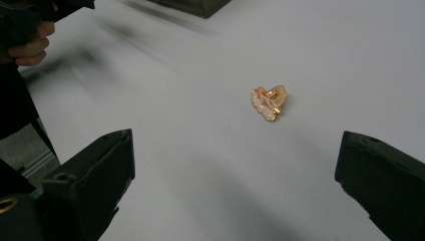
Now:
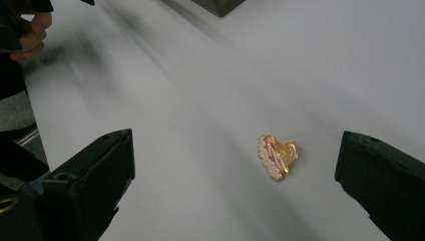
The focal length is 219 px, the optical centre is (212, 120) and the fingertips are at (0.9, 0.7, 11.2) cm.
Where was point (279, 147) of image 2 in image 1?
[269, 93]
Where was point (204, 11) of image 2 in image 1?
[191, 16]
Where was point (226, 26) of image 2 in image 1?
[212, 24]
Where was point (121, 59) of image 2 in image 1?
[120, 58]
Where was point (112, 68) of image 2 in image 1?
[112, 66]
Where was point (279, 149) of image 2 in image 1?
[270, 95]
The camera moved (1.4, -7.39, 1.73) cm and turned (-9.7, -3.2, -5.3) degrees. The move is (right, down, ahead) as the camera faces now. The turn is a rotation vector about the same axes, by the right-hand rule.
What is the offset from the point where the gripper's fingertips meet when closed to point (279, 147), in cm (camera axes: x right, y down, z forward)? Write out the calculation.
Match in image 1: (269, 93)
Lens distortion: small
With the camera's turn undone = (269, 93) rotated by (9.7, 3.2, 5.3) degrees = (289, 60)
Shift in y = 60 - 147 = -87 px
Pixels from centre = 60 - 120 = -60 px
Depth = (focal length * move down - pixels from centre * move ahead) / shift = (219 * (-7.39) - (-60) * 1.73) / (-87) = (-1618.41 - (-103.8)) / (-87) = -1514.61 / (-87) = 17.4 cm
Right of the camera = (x - centre x) * depth / focal length = (279 - 212) * 17.4 / 219 = 5.3 cm
Down from the camera = (y - centre y) * depth / focal length = (147 - 120) * 17.4 / 219 = 2.1 cm
From the fingertips = (right, down, depth) - fingertips = (5.3, 2.1, 17.4) - (0.9, 0.7, 11.2) = (4.4, 1.4, 6.2) cm
Between the fingers? no
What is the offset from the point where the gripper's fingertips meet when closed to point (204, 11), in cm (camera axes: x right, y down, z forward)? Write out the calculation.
Match in image 1: (191, 16)
Lens distortion: small
With the camera's turn undone = (191, 16) rotated by (9.7, 3.2, 5.3) degrees = (214, -35)
Shift in y = -35 - 11 = -46 px
Pixels from centre = -35 - 120 = -155 px
Depth = (focal length * move down - pixels from centre * move ahead) / shift = (219 * (-7.39) - (-155) * 1.73) / (-46) = (-1618.41 - (-268.15)) / (-46) = -1350.26 / (-46) = 29.4 cm
Right of the camera = (x - centre x) * depth / focal length = (204 - 212) * 29.4 / 219 = -1.1 cm
Down from the camera = (y - centre y) * depth / focal length = (11 - 120) * 29.4 / 219 = -14.6 cm
From the fingertips = (right, down, depth) - fingertips = (-1.1, -14.6, 29.4) - (0.9, 0.7, 11.2) = (-2.0, -15.3, 18.2) cm
Between the fingers? no
